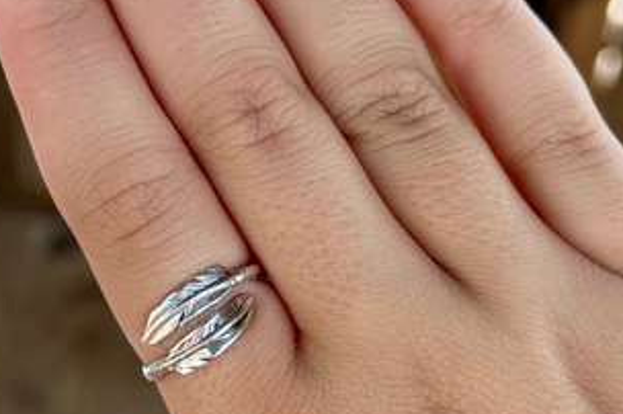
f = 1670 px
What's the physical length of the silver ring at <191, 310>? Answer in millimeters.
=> I'd guess 20 mm.
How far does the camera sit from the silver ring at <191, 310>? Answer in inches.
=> Around 8.3 in.
